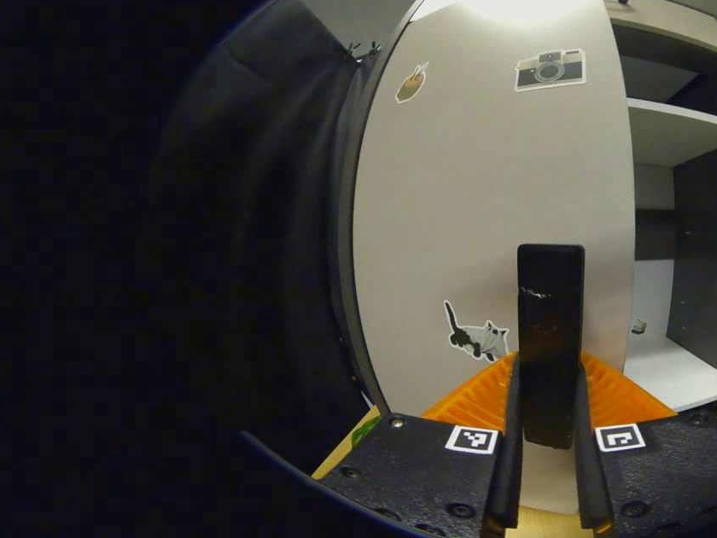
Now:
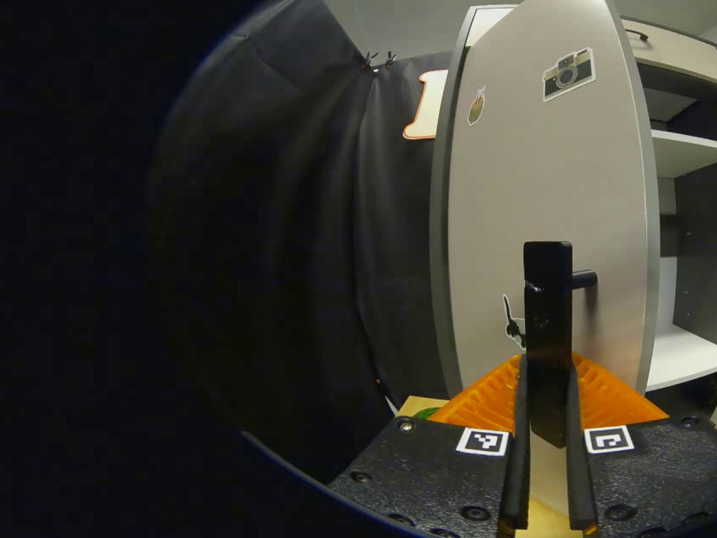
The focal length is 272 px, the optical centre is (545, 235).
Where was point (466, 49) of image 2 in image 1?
[408, 23]
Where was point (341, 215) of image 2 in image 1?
[315, 209]
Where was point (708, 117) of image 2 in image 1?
[712, 93]
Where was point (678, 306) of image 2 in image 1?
[673, 317]
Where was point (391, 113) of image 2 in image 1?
hidden
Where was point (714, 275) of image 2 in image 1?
[716, 285]
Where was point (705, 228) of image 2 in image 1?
[707, 227]
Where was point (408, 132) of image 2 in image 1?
hidden
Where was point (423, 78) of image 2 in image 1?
hidden
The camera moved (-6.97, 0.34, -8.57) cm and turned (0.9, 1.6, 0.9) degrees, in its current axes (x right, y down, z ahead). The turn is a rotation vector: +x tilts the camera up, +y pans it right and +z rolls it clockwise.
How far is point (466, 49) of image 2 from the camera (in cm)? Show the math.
Same point in image 1: (408, 23)
Lens distortion: too large to triangulate
Estimated depth ≈ 29.7 cm
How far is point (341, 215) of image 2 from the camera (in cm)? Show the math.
Same point in image 1: (315, 209)
Lens distortion: too large to triangulate
Estimated depth ≈ 62.4 cm
